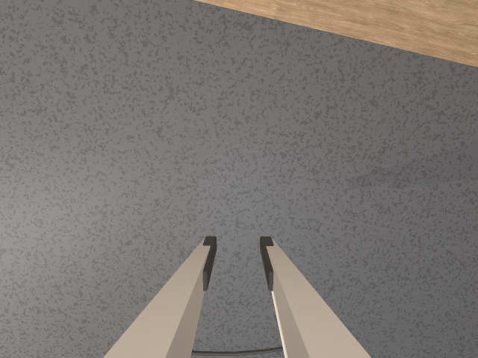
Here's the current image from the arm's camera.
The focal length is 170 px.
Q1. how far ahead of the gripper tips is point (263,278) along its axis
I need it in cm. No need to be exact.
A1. 7 centimetres.

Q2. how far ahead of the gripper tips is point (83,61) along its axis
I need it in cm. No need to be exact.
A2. 8 centimetres.

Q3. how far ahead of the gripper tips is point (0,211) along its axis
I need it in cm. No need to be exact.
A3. 7 centimetres.

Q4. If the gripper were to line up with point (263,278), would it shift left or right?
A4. I'd say right.

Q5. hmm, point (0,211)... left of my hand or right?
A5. left

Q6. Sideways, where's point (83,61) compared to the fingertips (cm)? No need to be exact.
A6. About 16 centimetres to the left.

